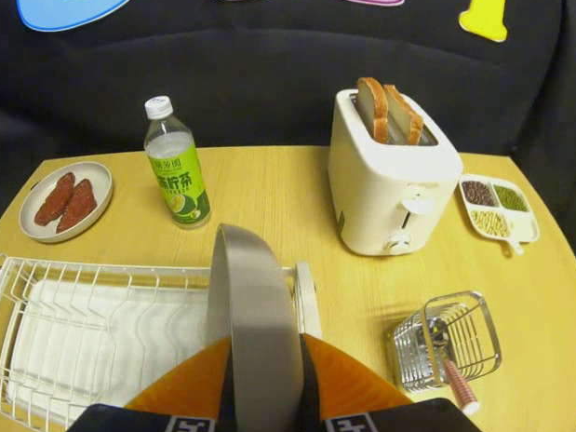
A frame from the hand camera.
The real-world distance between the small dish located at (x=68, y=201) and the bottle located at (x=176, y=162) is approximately 270 millimetres.
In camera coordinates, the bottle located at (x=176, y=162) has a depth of 319 millimetres.
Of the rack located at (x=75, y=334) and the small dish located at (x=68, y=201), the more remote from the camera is the small dish.
